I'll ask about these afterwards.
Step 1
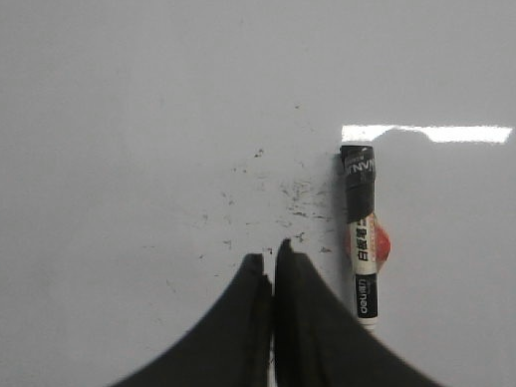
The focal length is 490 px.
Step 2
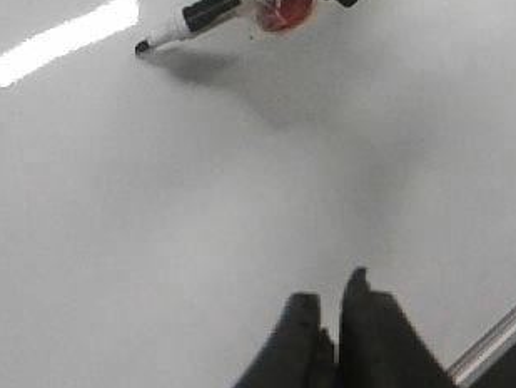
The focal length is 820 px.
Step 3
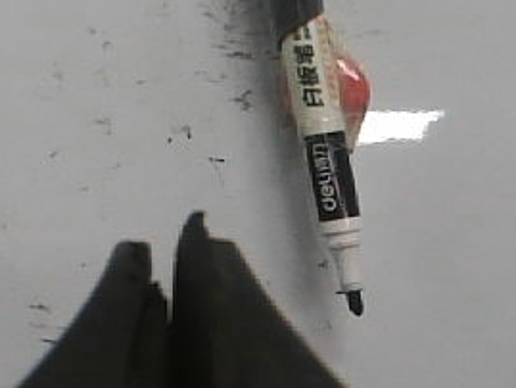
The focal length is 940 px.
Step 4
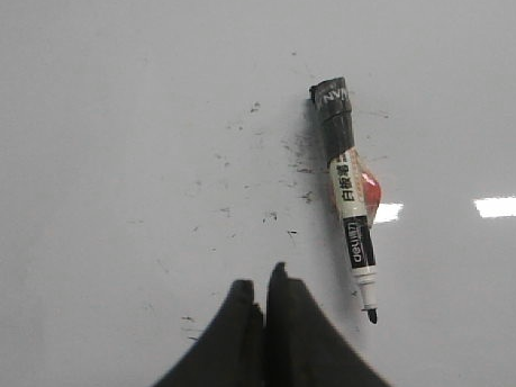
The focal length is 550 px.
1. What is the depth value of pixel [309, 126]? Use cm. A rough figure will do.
34
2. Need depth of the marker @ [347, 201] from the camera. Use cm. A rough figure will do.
30
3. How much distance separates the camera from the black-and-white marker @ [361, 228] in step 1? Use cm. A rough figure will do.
31
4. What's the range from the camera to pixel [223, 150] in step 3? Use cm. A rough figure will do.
33
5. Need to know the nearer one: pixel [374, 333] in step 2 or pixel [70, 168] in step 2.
pixel [374, 333] in step 2
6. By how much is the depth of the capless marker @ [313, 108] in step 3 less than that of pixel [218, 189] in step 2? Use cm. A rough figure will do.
11
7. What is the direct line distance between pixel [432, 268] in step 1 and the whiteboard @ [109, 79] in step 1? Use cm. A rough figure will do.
26
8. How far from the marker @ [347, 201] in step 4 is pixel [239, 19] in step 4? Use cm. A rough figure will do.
14
